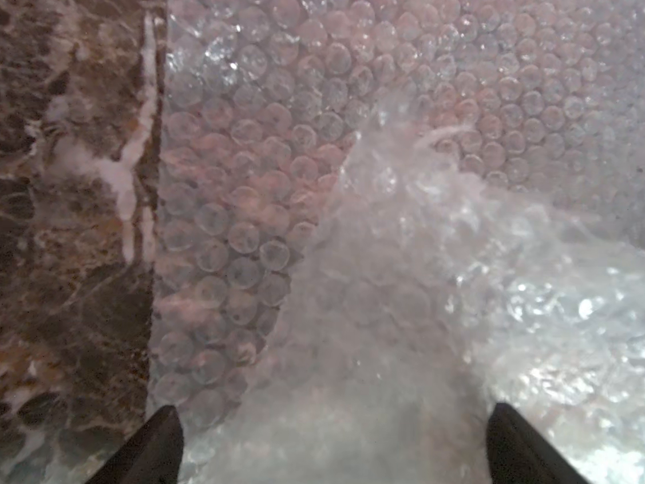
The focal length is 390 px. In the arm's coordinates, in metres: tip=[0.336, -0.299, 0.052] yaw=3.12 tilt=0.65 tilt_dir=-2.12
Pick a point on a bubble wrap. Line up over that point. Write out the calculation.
Bubble wrap: at (565, 7)
Going straight down, the gripper lands at: (297, 381)
Error right in the image: about 0.113 m
Error up in the image: about 0.134 m
Image right, in the arm's axes = (cos(yaw), sin(yaw)) = (cos(3.12), sin(3.12)) = (-1.000, 0.022)
Image up, in the arm's axes = (-sin(yaw), cos(yaw)) = (-0.022, -1.000)
Move = error right * image right + error up * image up = 0.113 * (-1.000, 0.022) + 0.134 * (-0.022, -1.000) = (-0.116, -0.132) m
New position = tip + move = (0.336, -0.299) + (-0.116, -0.132) = (0.220, -0.431) m
Distance to move = sqrt((-0.116)^2 + (-0.132)^2) = 0.176 m
Already lined up (within 0.02 m)? 0.176 >= 0.02, so no
